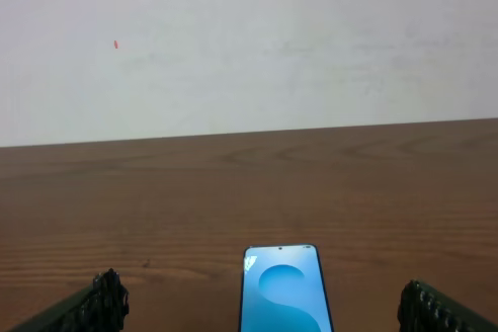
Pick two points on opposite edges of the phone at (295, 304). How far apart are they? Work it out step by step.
Actual size ≈ 7.3 cm
Opposite edges: (241, 304), (327, 304)
Size in pixels = 327 - 241 = 86 px
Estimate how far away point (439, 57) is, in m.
0.566
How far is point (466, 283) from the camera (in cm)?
29.7
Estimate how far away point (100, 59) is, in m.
0.533
